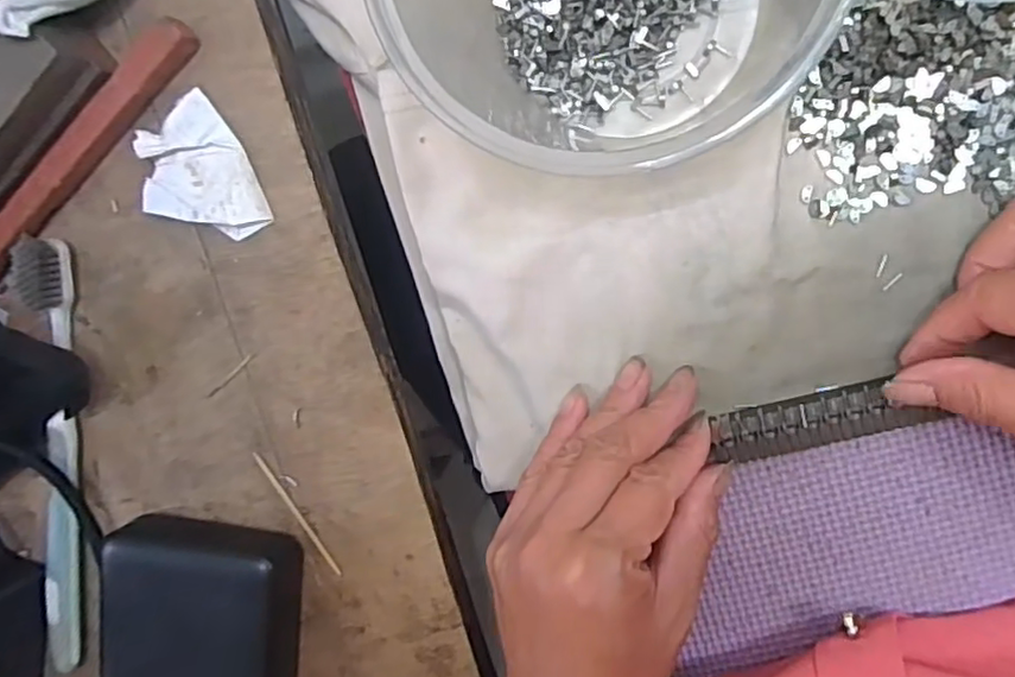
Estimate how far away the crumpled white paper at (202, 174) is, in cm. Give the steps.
Edge pixels: (180, 98), (271, 224)
Real size ≈ 5.8 cm
Size in the image = √((271 − 180)² + (224 − 98)²) = 155 px
Focal length ≈ 700 px
Distance from the camera = focal length × real size ÷ size in the image = 700 × 5.8 ÷ 155 = 26.2 cm
